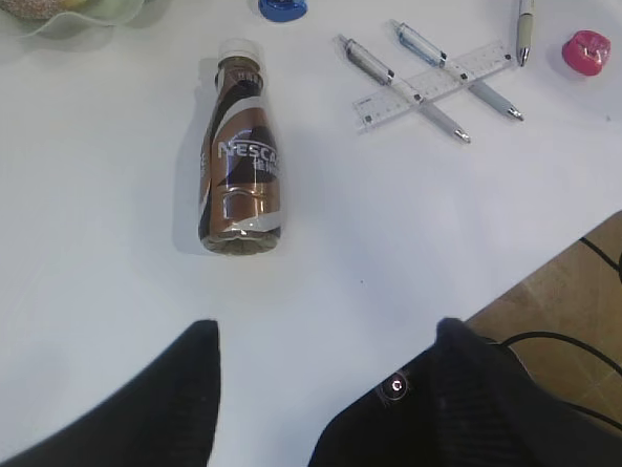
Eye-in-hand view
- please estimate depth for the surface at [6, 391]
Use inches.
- 13.8 inches
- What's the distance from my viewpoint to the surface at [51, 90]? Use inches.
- 16.1 inches
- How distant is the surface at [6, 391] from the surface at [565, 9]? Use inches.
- 22.7 inches
